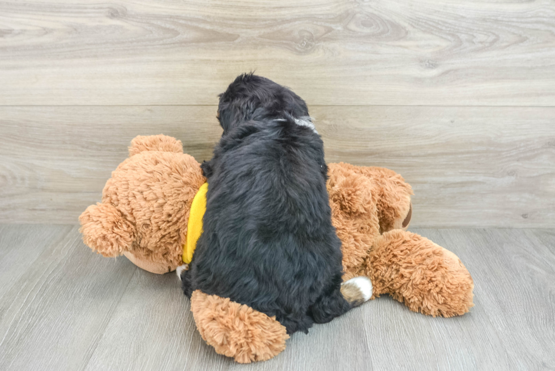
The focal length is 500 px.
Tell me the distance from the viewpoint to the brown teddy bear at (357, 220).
61.2 cm.

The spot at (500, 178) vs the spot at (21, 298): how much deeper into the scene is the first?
12.2 cm.

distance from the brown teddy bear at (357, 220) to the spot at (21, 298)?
42.9 cm.

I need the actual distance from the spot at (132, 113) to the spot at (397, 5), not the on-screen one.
38.8 cm.

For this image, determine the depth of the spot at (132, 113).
70.1 cm.

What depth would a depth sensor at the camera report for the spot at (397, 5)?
64.7 cm.

